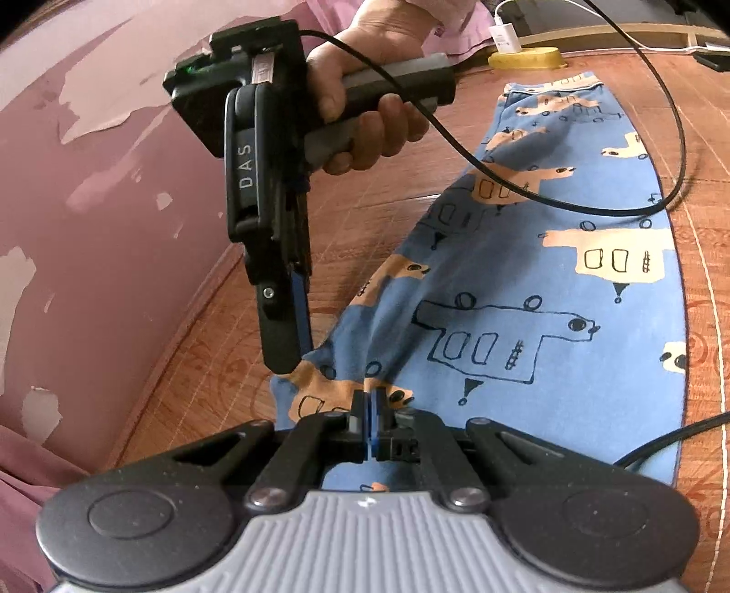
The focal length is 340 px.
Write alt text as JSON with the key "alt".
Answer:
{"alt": "Two grippers, one held by a hand, at the near end of a blue animal-print cloth on a brown floor"}
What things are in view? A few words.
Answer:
Patterned blue fabric, two grippers, a hand, cables, peeling wall, floor
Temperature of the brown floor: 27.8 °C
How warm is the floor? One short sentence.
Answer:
The floor is at 27.8 °C.
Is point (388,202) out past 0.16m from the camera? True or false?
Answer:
True
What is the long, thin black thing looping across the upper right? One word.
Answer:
Cable
